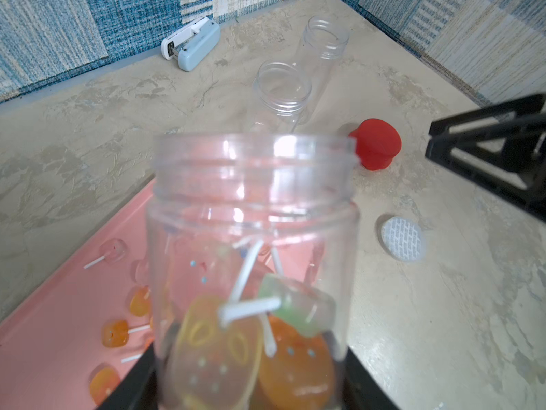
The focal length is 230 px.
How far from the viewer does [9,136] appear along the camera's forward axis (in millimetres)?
250

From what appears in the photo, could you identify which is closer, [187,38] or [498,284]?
[498,284]

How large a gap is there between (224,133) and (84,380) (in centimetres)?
28.6

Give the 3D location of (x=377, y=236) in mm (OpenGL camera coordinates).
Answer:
(131, -37, -307)

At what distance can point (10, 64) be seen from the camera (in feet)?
0.867

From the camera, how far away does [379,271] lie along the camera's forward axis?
0.946ft

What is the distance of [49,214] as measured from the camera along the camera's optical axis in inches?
8.99

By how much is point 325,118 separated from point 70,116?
36.4 centimetres

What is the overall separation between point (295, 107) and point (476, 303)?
0.304m

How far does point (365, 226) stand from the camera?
0.309 metres

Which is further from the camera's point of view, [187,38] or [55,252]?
[187,38]

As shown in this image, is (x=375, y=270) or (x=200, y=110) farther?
(x=200, y=110)

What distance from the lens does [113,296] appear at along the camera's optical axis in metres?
0.211

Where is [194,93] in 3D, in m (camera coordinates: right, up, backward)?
(-0.122, 0.160, -0.338)

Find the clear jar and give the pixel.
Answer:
(254, 198)

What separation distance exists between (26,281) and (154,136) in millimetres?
197

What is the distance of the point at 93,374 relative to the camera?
0.186 metres

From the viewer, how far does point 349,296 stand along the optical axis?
0.867 feet
